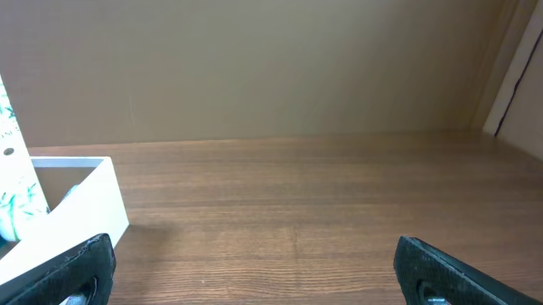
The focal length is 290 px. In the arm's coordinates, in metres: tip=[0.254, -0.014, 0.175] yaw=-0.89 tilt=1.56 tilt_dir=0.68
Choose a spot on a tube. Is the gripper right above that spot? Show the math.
Tube: at (3, 151)
Where the gripper would land: below the picture
Offset right in the picture ≈ -0.266 m
Offset up in the picture ≈ 0.192 m
Picture right, in the arm's axes = (cos(yaw), sin(yaw)) = (cos(-0.89), sin(-0.89)) = (0.629, -0.777)
Picture up, in the arm's axes = (-sin(yaw), cos(yaw)) = (0.777, 0.629)
Move = offset right × picture right + offset up × picture up = -0.266 × (0.629, -0.777) + 0.192 × (0.777, 0.629) = (-0.018, 0.327) m
New position = tip + move = (0.254, -0.014) + (-0.018, 0.327) = (0.236, 0.313) m
Length of the move = √((-0.018)² + 0.327²) = 0.327 m
Lined up (within 0.02 m)? 0.327 ≥ 0.02, so no
